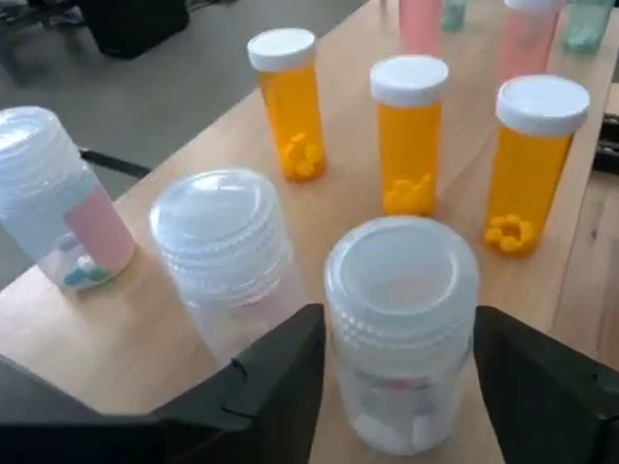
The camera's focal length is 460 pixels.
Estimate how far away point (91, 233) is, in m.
0.166
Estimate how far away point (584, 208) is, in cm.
41.2
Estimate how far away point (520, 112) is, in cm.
13.6
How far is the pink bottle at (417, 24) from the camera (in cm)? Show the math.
Actual size ≈ 2.2 cm
Edges: (400, 24), (440, 24)
Size in the image = 440 - 400 = 40 px
Depth = focal length × actual size / size in the image = 460 × 2.2 / 40 = 25.3 cm
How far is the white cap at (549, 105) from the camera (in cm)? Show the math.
Actual size ≈ 2.6 cm
Edges: (498, 101), (587, 109)
Size in the image = √((587 - 498)² + (109 - 101)²) = 89 px
Depth = focal length × actual size / size in the image = 460 × 2.6 / 89 = 13.4 cm
